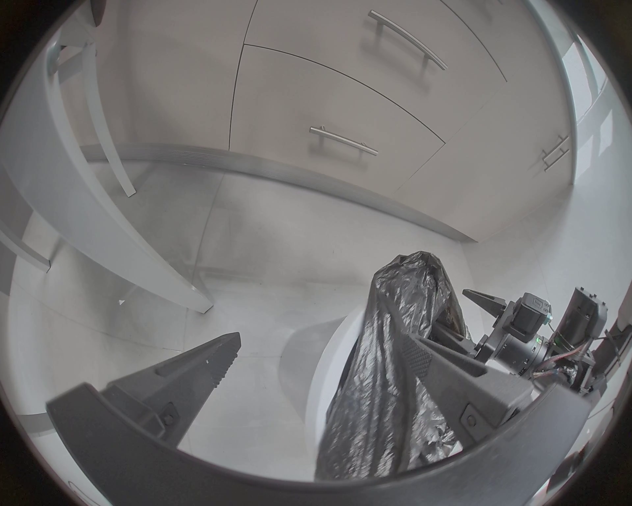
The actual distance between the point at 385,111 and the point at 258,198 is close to thirty-seven centimetres.
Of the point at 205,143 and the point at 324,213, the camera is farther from the point at 324,213.
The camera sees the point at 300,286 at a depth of thirty-eight centimetres.
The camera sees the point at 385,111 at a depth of twenty-six centimetres.
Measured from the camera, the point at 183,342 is twenty-four centimetres away.
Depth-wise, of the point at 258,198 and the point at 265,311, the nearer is the point at 265,311.
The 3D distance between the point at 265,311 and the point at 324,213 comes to thirty-three centimetres.
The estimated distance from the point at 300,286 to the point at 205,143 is thirty-nine centimetres.
